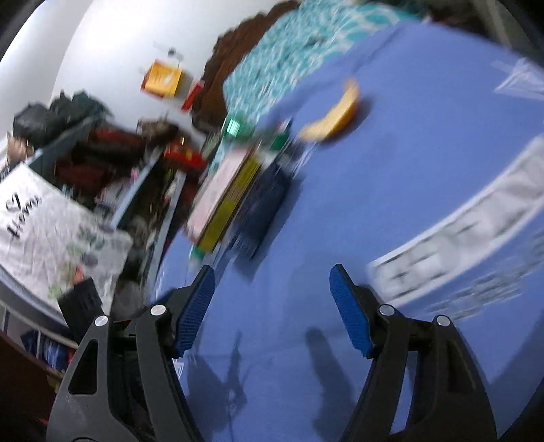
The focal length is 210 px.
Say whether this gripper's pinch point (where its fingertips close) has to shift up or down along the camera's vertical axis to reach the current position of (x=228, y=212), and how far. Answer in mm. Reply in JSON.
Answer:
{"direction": "up", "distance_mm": 43}

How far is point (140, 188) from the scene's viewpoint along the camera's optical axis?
152.7 centimetres

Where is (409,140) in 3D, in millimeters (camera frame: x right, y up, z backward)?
(121, 67, -145)

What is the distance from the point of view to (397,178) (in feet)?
0.467

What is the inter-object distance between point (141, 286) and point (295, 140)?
115.0 cm

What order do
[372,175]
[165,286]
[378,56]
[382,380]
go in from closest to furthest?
1. [382,380]
2. [372,175]
3. [378,56]
4. [165,286]

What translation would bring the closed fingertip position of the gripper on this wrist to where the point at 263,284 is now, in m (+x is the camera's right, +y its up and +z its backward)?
(-0.010, -0.035, -0.085)

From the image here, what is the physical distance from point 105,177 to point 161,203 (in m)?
0.553

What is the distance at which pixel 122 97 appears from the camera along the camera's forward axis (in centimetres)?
161.9

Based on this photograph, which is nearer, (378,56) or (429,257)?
(429,257)

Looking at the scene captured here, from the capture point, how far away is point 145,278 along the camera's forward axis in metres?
1.044

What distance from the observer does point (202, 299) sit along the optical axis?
0.093 meters

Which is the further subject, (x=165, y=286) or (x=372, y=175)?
(x=165, y=286)

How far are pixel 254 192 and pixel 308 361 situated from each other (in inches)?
7.39

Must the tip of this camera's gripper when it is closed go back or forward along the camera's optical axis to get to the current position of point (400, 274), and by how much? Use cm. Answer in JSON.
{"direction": "back", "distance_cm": 2.0}

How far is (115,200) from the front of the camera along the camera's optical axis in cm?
126.6

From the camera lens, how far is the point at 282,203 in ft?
0.880

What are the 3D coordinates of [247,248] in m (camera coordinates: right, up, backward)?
(-0.030, -0.038, -0.254)

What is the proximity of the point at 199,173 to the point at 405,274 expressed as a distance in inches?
84.52

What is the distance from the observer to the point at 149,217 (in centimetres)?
150.7

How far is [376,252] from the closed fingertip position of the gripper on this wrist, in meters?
0.073

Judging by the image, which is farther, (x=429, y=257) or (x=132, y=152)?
(x=132, y=152)

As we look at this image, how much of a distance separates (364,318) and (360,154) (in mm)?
169

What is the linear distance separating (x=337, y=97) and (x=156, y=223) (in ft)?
4.907

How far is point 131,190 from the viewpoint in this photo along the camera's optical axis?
4.582 ft

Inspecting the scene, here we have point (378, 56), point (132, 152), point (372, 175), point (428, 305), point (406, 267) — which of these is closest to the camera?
point (428, 305)

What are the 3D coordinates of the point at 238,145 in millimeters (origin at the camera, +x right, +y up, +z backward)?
(-46, 100, -273)
